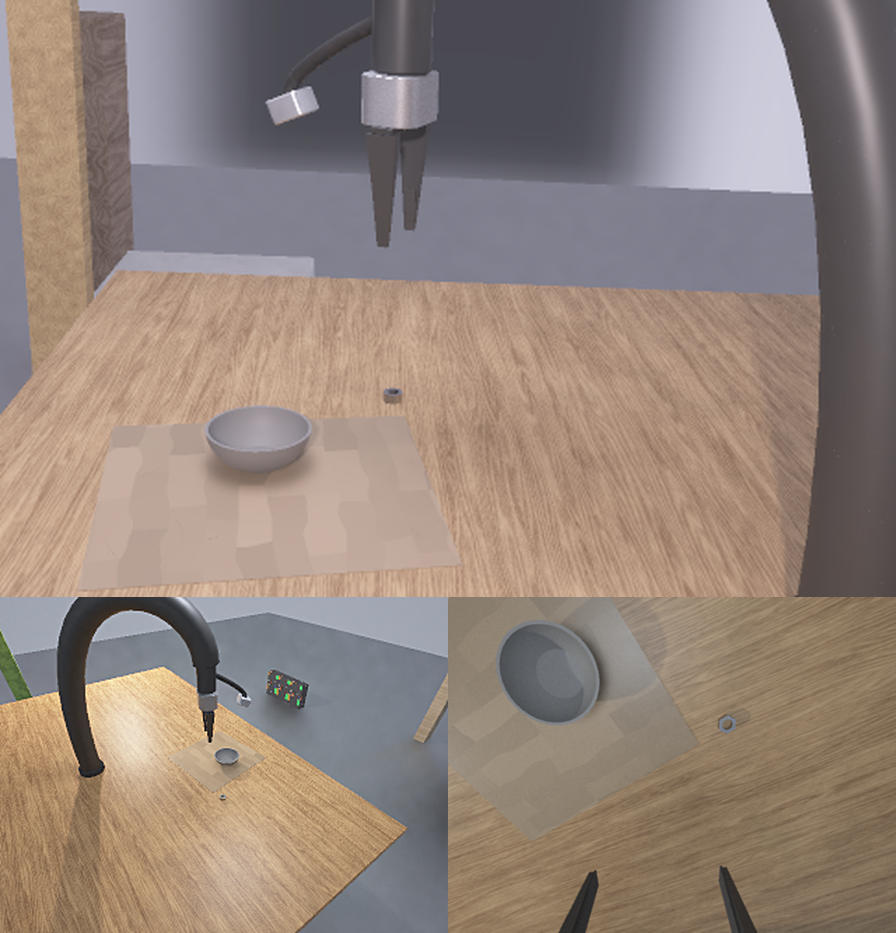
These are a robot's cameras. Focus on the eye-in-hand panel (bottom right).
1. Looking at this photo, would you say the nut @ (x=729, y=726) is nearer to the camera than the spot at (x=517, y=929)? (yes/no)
Yes.
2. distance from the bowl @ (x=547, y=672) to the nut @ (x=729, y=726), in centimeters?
~21.5cm
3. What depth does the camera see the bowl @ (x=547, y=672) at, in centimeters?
Approximately 27.4cm.
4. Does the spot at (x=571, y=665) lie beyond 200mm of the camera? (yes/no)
Yes.
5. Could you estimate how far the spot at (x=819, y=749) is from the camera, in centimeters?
It's roughly 33.0cm from the lens.
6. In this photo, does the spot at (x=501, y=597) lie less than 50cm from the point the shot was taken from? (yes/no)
Yes.
